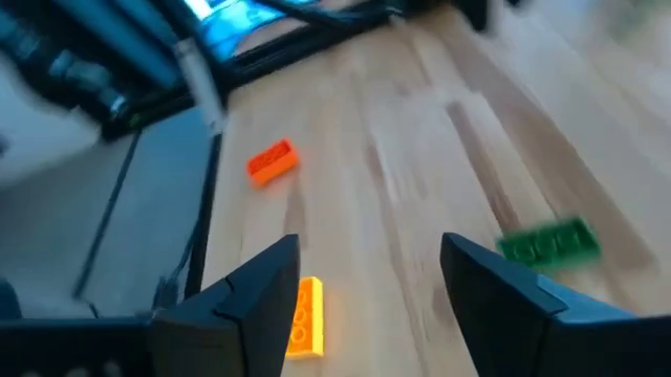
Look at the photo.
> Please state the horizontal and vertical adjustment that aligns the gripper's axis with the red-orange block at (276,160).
Left 0.091 metres, down 0.058 metres.
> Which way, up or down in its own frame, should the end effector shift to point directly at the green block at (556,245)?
Down.
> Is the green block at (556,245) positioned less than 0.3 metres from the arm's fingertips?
Yep.
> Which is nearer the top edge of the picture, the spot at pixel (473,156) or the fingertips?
The spot at pixel (473,156).
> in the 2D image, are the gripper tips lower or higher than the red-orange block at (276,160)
Lower.
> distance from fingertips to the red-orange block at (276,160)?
Approximately 0.327 metres.
